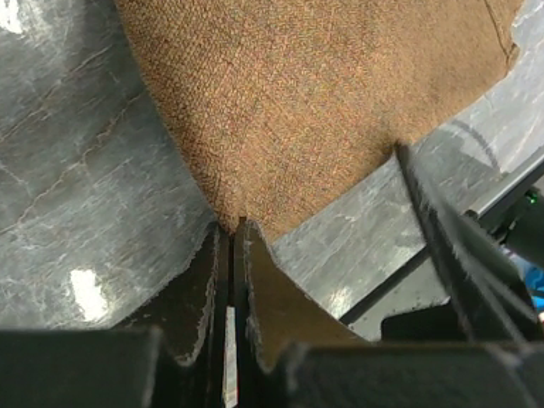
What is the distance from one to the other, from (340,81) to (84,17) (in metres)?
0.088

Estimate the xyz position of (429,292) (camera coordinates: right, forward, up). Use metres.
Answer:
(0.140, 0.509, -0.078)

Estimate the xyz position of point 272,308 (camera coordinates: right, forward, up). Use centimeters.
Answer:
(0.0, 8.8, -1.6)

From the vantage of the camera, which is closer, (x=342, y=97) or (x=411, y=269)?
(x=342, y=97)

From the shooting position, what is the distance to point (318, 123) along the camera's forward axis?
18.0 centimetres

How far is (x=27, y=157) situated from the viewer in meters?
0.141

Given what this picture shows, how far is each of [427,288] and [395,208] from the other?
169 millimetres

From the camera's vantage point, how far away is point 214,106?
150mm

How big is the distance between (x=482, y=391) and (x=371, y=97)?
174 millimetres

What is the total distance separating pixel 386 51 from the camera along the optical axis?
200 millimetres

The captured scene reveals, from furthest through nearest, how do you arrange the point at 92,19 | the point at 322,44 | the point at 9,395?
the point at 322,44
the point at 92,19
the point at 9,395

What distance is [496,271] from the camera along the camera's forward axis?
0.696ft

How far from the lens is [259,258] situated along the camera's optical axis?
4.45 inches

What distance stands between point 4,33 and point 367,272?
0.300m

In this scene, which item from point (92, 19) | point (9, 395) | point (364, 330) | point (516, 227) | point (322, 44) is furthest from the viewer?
point (516, 227)

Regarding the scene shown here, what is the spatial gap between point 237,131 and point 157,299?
75mm

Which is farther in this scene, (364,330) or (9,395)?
(364,330)

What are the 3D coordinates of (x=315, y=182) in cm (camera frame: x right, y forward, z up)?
(1.4, 18.2, 0.7)

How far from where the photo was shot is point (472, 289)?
17.9 cm

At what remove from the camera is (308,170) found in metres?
0.179

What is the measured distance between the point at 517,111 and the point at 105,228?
1.151 ft

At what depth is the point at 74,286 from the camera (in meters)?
0.182
